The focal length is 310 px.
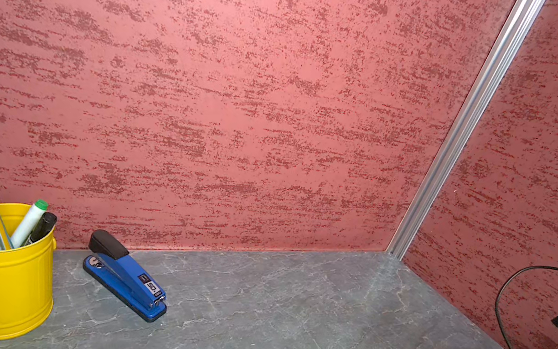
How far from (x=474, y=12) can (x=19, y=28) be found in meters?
0.79

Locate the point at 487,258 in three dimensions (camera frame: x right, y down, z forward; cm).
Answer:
(45.7, 18.3, 75.2)

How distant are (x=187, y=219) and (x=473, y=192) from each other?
0.67 meters

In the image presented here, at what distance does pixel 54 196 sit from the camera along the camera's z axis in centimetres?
43.3

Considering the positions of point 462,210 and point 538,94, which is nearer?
point 538,94

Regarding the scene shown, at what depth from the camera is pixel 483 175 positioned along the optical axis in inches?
30.99

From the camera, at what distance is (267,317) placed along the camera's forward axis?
0.48 m

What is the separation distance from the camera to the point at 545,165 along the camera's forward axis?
70.2cm

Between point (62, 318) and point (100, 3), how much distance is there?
1.239 ft

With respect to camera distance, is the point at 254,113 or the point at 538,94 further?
the point at 538,94

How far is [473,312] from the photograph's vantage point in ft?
2.47

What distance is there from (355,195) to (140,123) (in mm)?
505

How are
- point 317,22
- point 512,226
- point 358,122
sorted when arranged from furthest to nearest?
1. point 512,226
2. point 358,122
3. point 317,22

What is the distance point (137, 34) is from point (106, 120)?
120 millimetres

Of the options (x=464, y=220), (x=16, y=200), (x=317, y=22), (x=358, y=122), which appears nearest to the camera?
(x=16, y=200)

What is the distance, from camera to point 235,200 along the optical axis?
0.60 meters

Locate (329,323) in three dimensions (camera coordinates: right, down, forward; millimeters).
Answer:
(84, 239, 520)

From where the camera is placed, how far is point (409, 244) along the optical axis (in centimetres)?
90.0

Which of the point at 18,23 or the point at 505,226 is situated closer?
the point at 18,23

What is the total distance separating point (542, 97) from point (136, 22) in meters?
0.78

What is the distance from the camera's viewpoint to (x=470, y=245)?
0.78 metres

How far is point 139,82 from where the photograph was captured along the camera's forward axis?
0.44m

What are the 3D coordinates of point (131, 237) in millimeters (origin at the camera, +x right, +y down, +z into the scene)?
(-271, 107, 520)
